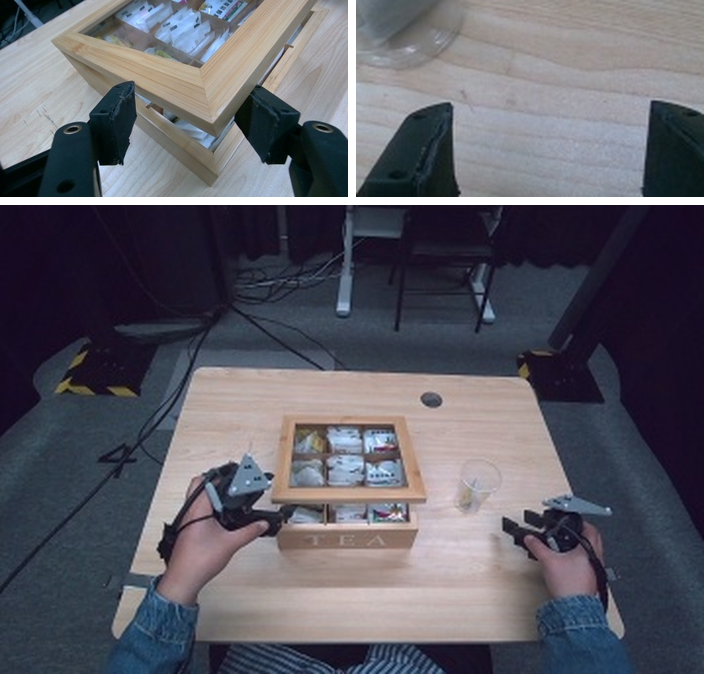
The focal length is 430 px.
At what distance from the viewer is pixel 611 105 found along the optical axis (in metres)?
0.138

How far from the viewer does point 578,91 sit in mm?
141

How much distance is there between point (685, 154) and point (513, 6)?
0.329 feet

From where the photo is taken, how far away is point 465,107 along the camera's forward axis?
140mm

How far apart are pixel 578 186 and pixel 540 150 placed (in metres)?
0.016

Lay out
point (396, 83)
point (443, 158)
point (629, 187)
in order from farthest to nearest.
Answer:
point (396, 83), point (629, 187), point (443, 158)

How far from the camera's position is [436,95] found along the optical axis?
0.470 feet

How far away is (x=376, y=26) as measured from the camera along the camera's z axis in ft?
0.465

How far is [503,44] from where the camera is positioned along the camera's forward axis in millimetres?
153

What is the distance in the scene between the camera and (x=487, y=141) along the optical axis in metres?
0.133

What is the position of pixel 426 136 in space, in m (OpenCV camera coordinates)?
(-0.020, 0.007, 0.081)

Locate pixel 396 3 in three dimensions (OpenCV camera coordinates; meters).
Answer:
(-0.044, -0.032, 0.141)

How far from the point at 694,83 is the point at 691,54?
1.2cm

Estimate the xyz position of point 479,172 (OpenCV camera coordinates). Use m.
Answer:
(-0.015, 0.022, 0.128)

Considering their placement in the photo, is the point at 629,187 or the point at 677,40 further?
the point at 677,40

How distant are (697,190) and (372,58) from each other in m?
0.116

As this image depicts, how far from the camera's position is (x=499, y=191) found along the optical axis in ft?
0.408

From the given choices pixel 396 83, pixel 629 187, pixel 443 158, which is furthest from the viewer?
pixel 396 83

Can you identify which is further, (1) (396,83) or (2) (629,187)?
(1) (396,83)

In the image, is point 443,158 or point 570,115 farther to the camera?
point 570,115

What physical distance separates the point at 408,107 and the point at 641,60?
80 millimetres

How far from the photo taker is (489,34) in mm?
156
